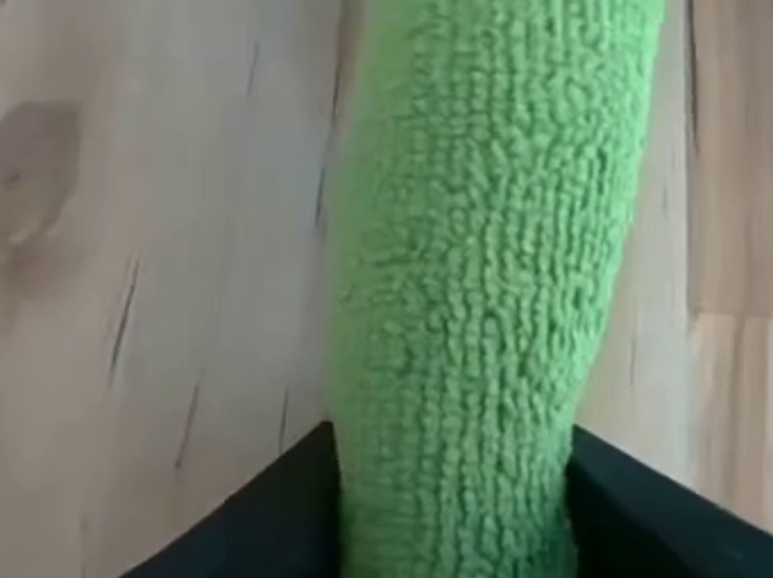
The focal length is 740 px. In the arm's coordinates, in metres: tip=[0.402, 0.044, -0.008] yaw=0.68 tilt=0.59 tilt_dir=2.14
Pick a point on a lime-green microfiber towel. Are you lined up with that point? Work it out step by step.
Lime-green microfiber towel: pixel (483, 205)
Where the gripper would land: (452, 450)
Error right in the picture ≈ -0.001 m
Error up in the picture ≈ 0.027 m
Picture right, in the arm's axes = (cos(yaw), sin(yaw)) = (cos(0.68), sin(0.68)) = (0.778, 0.629)
Picture up, in the arm's axes = (-sin(yaw), cos(yaw)) = (-0.629, 0.778)
Move = error right * picture right + error up * picture up = -0.001 * (0.778, 0.629) + 0.027 * (-0.629, 0.778) = (-0.018, 0.020) m
Target = tip + move = (0.402, 0.044) + (-0.018, 0.020) = (0.384, 0.064) m
Length of the move = sqrt((-0.018)^2 + 0.020^2) = 0.027 m
Lined up (within 0.02 m)? 0.027 >= 0.02, so no
